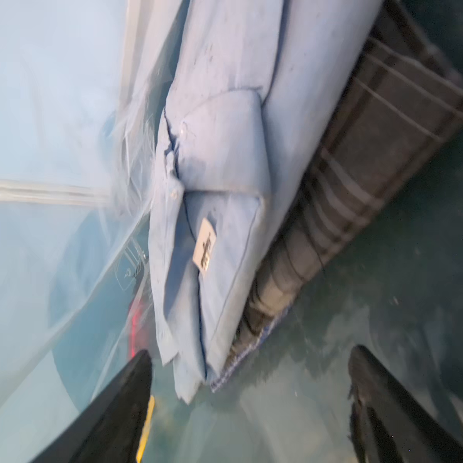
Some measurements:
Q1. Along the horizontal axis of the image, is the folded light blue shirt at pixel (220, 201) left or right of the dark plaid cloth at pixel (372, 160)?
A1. Left.

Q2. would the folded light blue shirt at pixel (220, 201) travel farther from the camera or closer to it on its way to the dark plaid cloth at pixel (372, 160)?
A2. Closer.

